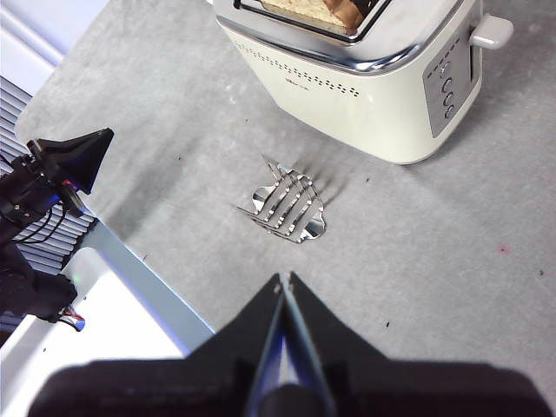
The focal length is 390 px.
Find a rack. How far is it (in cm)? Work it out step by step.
Location: (288, 204)
Edge pixels: (272, 233), (305, 175)
Apparent size = sqrt((305 - 272)^2 + (233 - 175)^2) = 67 px
Physical size ≈ 8.5 cm
Distance = focal length * physical size / apparent size = 390 * 8.5 / 67 = 49.5 cm
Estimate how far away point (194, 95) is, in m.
0.647
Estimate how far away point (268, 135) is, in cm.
55.3
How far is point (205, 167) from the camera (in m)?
0.578
